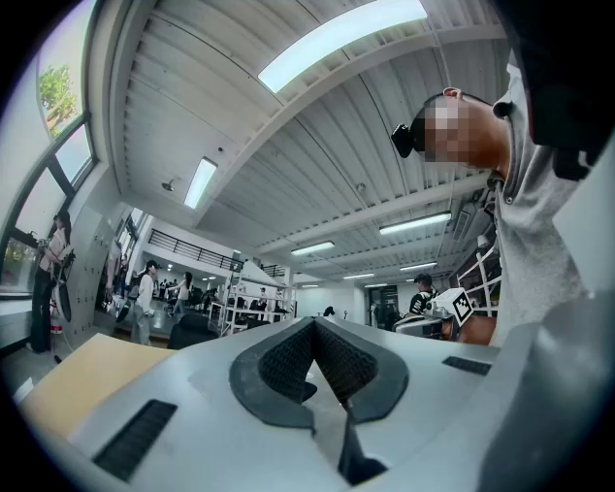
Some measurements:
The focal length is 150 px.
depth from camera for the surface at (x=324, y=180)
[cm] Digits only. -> 196
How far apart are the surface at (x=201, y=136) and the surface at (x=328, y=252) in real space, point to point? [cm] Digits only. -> 395
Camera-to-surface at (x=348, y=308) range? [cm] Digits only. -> 449
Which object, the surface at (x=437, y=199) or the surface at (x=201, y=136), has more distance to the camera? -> surface at (x=437, y=199)
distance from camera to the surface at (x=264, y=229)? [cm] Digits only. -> 338
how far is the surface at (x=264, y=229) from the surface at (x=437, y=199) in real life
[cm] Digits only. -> 344
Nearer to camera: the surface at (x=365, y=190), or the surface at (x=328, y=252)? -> surface at (x=365, y=190)
